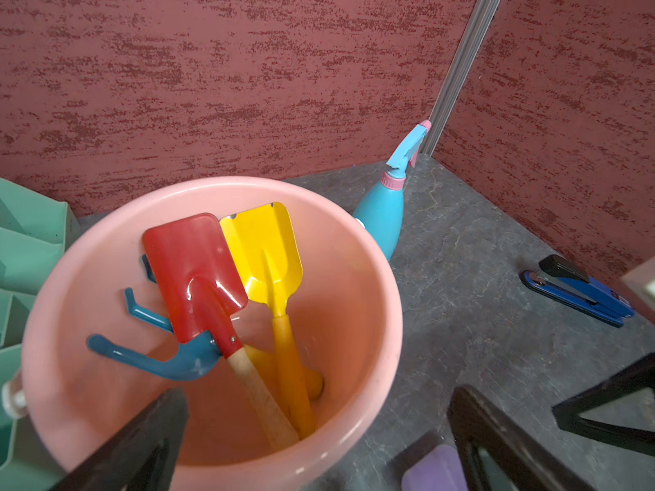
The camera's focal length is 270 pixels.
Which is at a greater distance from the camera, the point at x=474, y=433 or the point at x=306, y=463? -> the point at x=306, y=463
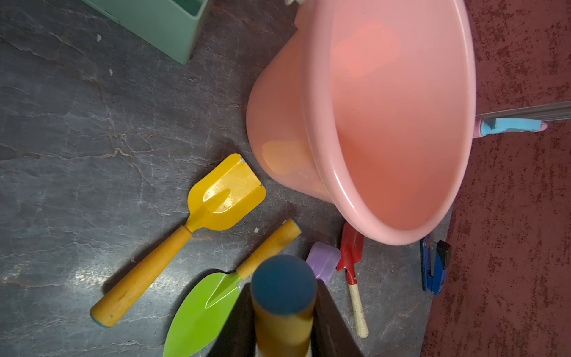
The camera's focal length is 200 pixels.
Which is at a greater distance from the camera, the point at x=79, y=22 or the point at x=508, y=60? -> the point at x=508, y=60
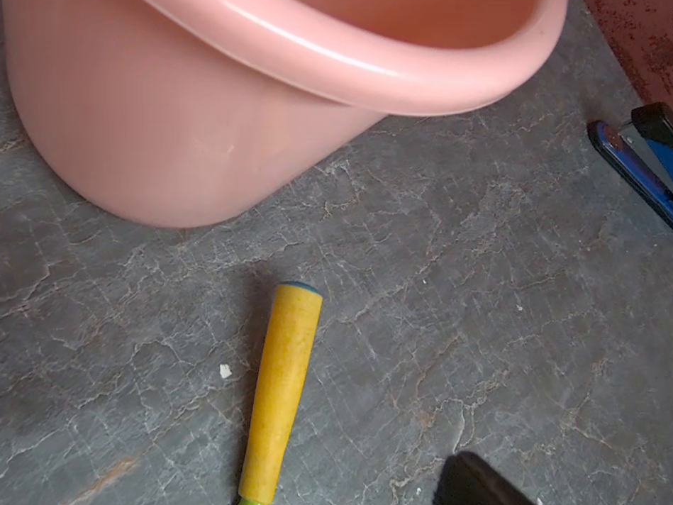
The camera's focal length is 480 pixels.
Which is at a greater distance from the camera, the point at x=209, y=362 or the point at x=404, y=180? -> the point at x=404, y=180
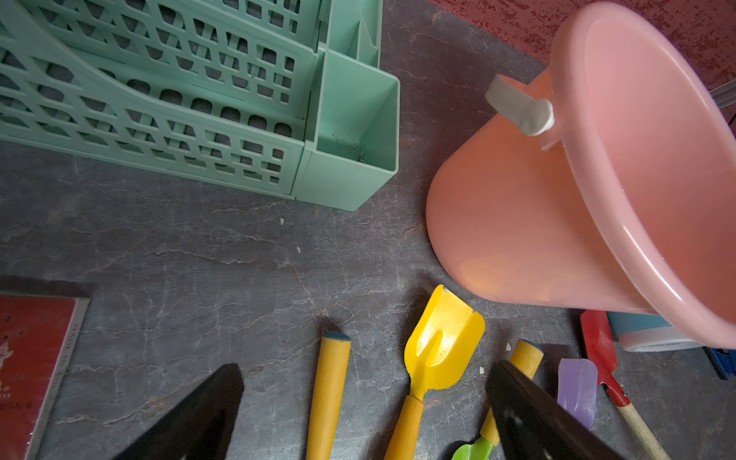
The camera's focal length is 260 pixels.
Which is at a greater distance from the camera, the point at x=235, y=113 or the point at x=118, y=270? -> the point at x=235, y=113
